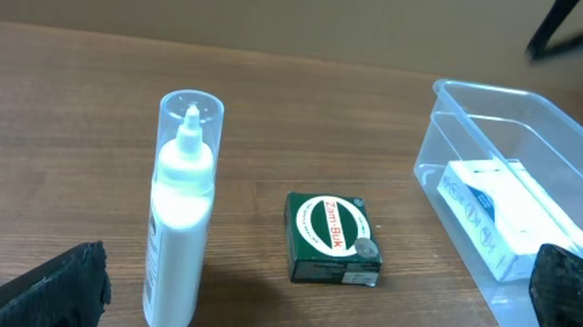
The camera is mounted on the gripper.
i wonder if the green box seen at (335, 257) is wider than 29 millimetres
=> Yes.
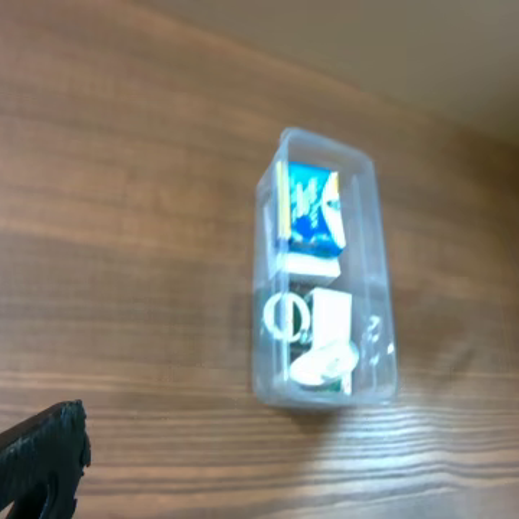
i wonder if the container seen at (319, 309) is wider than 87 millimetres
=> Yes.
